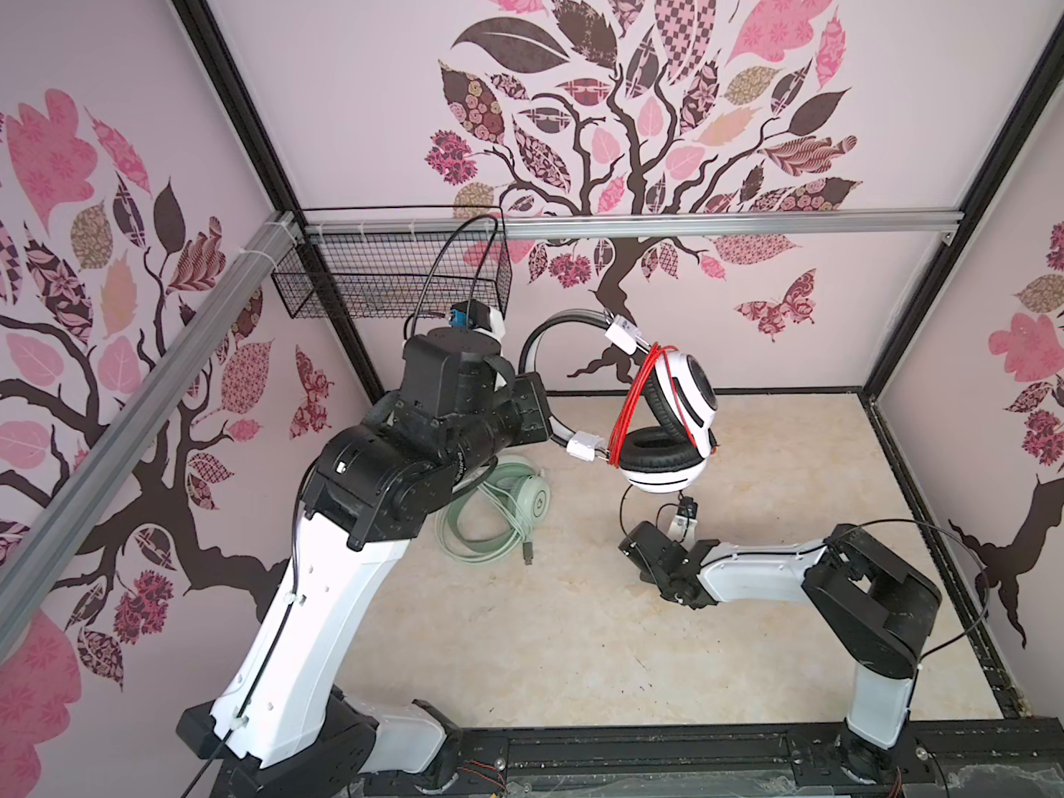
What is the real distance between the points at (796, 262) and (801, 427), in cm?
35.2
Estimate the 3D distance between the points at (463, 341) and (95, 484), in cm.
45.8
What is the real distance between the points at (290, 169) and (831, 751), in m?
1.25
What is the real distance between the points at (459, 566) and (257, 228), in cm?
65.5
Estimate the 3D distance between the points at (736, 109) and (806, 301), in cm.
43.8
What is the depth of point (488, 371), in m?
0.40
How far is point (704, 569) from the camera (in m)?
0.66
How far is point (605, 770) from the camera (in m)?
0.76
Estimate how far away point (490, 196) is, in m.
0.91
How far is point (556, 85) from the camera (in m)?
0.78
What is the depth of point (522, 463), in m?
1.02
